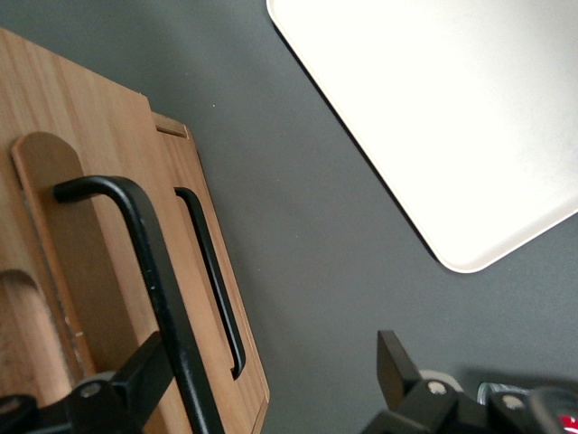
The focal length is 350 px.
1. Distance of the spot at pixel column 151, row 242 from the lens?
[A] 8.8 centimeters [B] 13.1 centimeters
B
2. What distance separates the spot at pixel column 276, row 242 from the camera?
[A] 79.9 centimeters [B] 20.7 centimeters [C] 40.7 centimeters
C
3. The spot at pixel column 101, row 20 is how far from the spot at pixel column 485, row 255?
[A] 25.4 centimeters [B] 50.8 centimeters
B
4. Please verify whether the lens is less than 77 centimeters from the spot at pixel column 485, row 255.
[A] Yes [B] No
A
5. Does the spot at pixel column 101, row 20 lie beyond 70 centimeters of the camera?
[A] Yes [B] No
B
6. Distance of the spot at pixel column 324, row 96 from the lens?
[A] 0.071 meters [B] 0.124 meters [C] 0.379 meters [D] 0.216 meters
C
